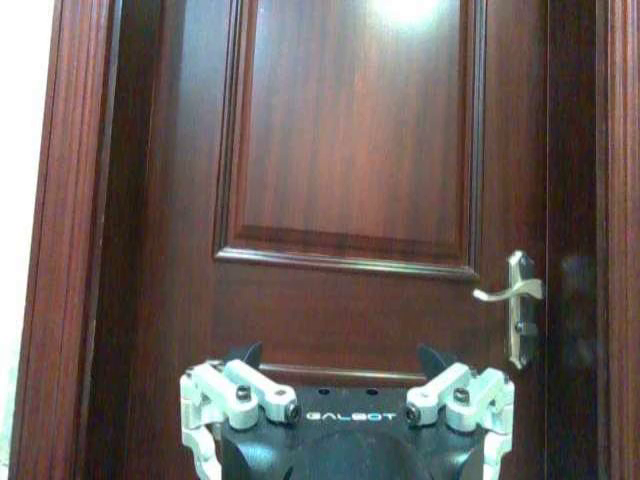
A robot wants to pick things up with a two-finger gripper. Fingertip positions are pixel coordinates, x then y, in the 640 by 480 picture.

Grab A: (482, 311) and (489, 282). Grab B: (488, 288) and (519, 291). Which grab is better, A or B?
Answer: A

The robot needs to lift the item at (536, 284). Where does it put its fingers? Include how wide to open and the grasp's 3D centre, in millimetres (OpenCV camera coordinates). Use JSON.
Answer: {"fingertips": [[498, 277], [499, 305]], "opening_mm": 34, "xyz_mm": [285, 59, 531]}

